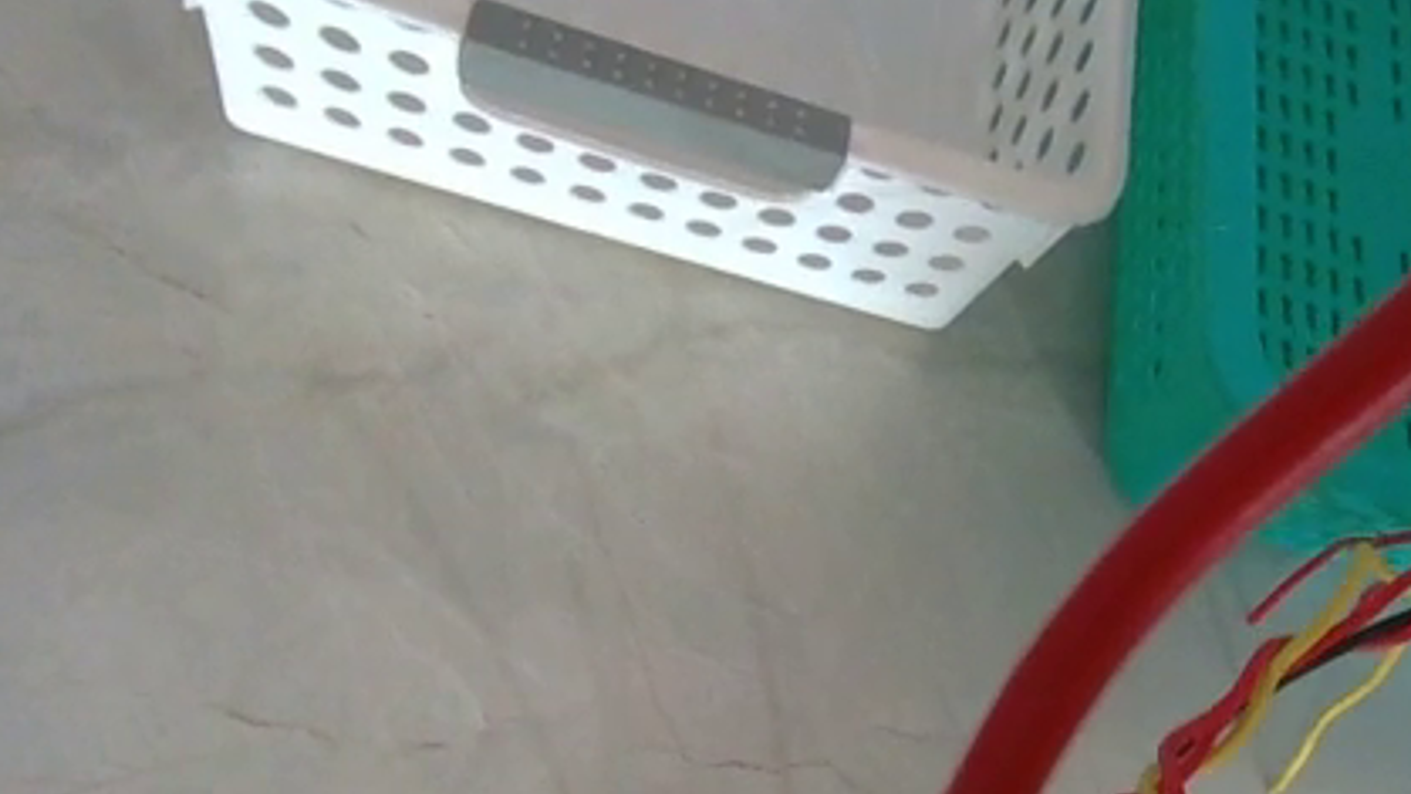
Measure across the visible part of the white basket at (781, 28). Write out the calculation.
Real span ≈ 20.5 cm
Edges: (214, 50), (1129, 50)
Span in pixels = 1129 - 214 = 915 px
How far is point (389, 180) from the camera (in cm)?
33.2
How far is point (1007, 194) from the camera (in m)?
0.29
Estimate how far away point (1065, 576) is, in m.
0.36
